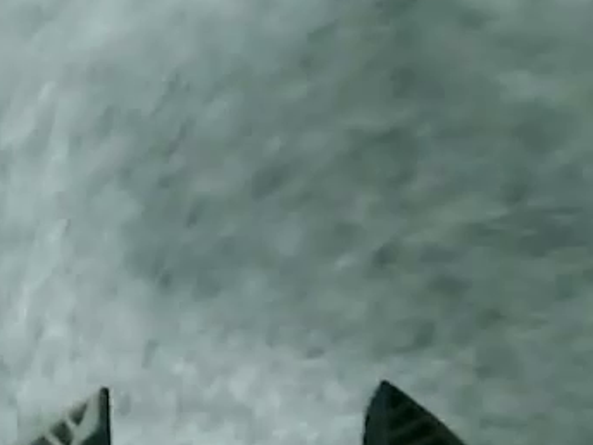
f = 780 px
the spot at pixel x=514, y=357 further than 0.2 meters from cam
A) No
B) Yes
Answer:
A
Distance of the spot at pixel x=499, y=166 from the lens?
A) 0.200 meters
B) 0.131 meters
Answer:
B
How far is the spot at pixel x=499, y=166 away from the spot at pixel x=535, y=133? I need it in metres.
Answer:
0.007 meters
How far is the spot at pixel x=571, y=338 from where the picture was taken?
A) 0.067 meters
B) 0.142 meters
C) 0.625 meters
D) 0.298 meters
Answer:
B
Depth to the spot at pixel x=192, y=378, please.
A) 0.248 meters
B) 0.137 meters
Answer:
B
What's the length of the vector from the spot at pixel x=514, y=357 to the spot at pixel x=571, y=338? I need it in metres.
Answer:
0.010 meters
Tell me how far into the scene the spot at pixel x=535, y=133 sits, measured from the camera.
A) 0.207 meters
B) 0.130 meters
C) 0.082 meters
Answer:
B
What's the straight distance from the spot at pixel x=192, y=378 over to the spot at pixel x=95, y=100?
A) 0.051 meters
B) 0.029 meters
Answer:
A
